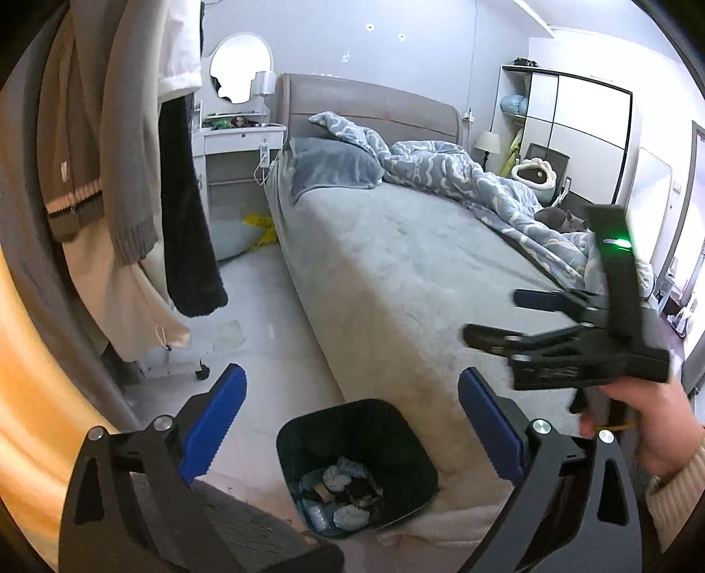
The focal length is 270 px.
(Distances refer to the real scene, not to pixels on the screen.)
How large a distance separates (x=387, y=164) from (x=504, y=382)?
1.171 m

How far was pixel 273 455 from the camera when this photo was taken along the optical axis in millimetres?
584

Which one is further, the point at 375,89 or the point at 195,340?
the point at 375,89

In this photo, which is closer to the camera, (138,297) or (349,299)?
(138,297)

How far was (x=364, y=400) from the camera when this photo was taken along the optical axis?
44.4 cm

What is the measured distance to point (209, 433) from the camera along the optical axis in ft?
0.243

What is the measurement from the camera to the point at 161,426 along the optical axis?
61mm

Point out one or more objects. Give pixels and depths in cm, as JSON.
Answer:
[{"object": "white dressing table", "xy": [238, 146], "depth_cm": 132.0}, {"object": "rumpled blue duvet", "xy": [463, 176], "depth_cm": 102.9}, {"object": "dark teal trash bin", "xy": [309, 430], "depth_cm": 42.6}, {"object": "grey bed", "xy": [397, 265], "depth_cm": 55.2}]

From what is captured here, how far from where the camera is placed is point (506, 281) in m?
0.537

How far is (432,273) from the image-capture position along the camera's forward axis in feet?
1.737

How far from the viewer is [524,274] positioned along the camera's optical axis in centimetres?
57.3

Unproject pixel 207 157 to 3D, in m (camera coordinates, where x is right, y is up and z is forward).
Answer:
(-0.932, 0.878, 1.438)

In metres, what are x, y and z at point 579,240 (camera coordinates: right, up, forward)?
(0.714, 0.160, 0.611)

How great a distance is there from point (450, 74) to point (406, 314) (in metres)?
2.523

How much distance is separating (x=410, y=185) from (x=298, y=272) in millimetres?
698

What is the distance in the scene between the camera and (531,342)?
5.29 inches

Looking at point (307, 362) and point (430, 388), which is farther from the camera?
point (307, 362)

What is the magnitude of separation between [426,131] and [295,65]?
3.692ft
